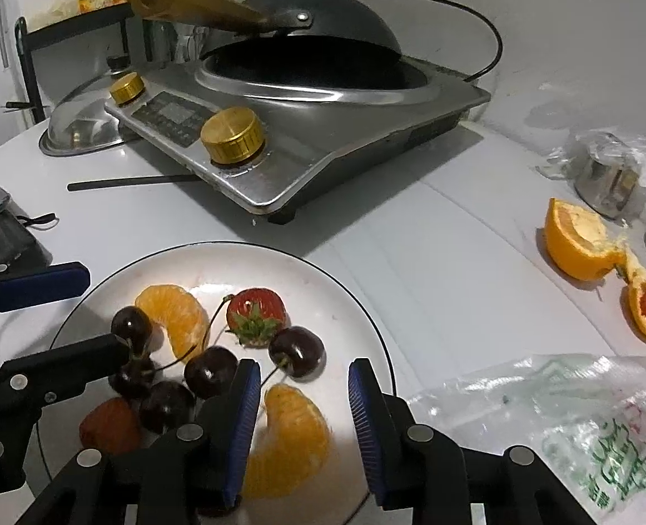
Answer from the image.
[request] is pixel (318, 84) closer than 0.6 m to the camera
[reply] Yep
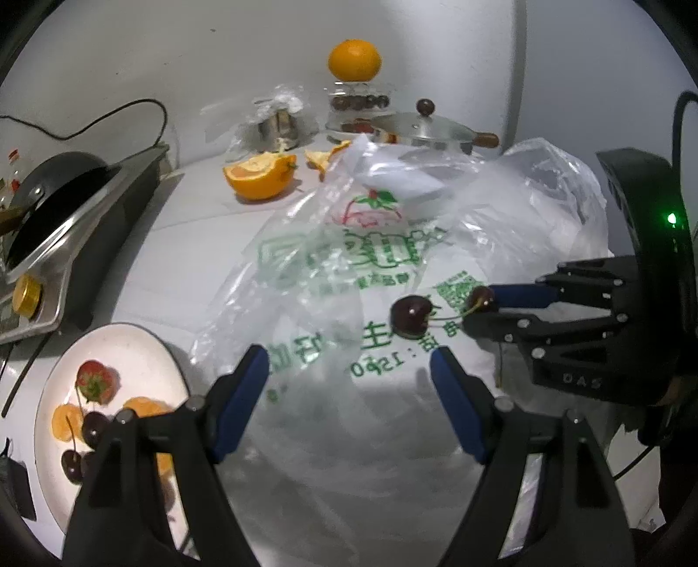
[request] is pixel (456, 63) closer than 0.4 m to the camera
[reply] Nope
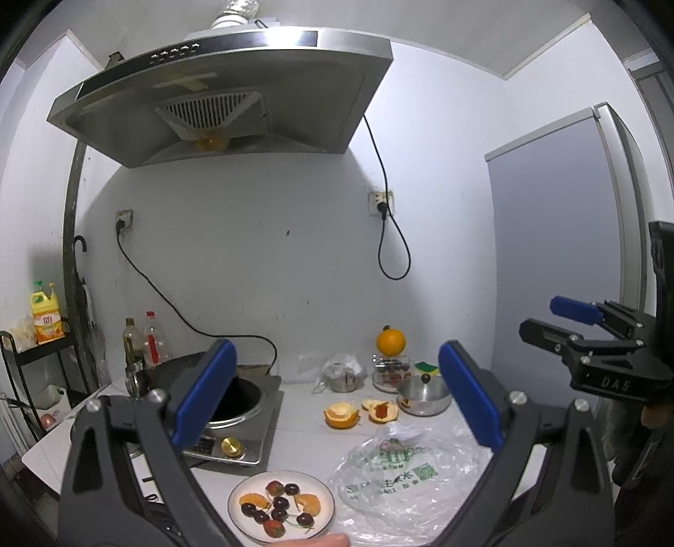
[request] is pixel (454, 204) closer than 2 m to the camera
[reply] Yep
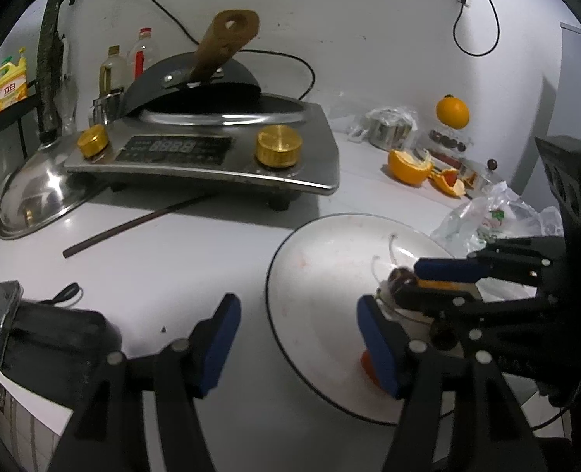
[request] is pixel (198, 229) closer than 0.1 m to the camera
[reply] Nope
